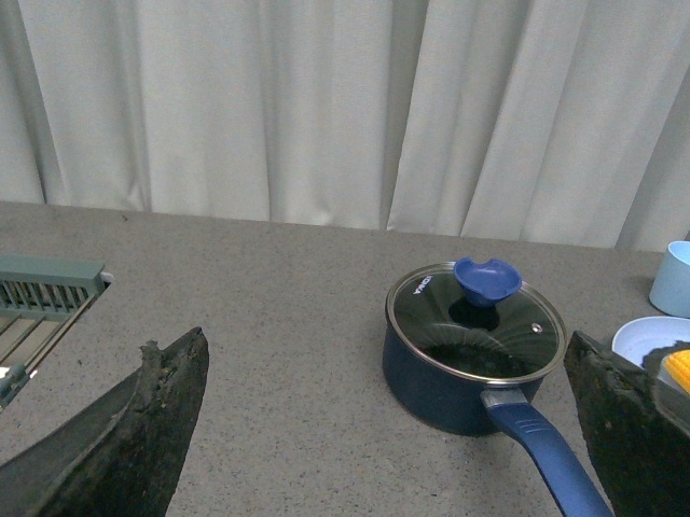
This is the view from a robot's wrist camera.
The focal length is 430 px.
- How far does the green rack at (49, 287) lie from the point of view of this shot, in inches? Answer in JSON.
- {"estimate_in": 23.2}
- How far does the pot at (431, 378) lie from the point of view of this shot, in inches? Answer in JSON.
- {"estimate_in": 14.7}
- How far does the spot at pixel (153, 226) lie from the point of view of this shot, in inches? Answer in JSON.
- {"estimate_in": 27.3}
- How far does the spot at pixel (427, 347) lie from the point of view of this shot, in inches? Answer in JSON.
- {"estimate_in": 14.8}
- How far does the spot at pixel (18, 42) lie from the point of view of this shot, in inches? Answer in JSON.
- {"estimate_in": 23.9}
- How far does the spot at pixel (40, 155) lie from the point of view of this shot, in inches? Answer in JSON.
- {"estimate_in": 27.9}
